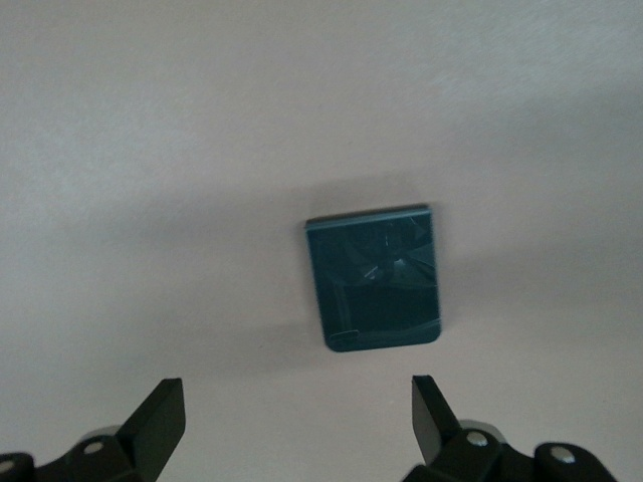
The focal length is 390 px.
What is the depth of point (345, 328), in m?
0.23
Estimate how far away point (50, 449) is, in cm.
28.9
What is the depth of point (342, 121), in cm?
21.6
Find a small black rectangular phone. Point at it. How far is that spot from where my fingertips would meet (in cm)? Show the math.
Where the fingertips would meet: at (298, 384), depth ≈ 16.4 cm
Small black rectangular phone: at (376, 278), depth ≈ 22.2 cm
Forward = object depth - fingertip depth = 22.2 - 16.4 = 5.8 cm
Right of the fingertips ≈ 4.1 cm
Down from the fingertips ≈ -3.9 cm
Distance = sqrt(forward^2 + right^2 + down^2) = sqrt(5.8^2 + 4.1^2 + (-3.9)^2) = 8.1 cm
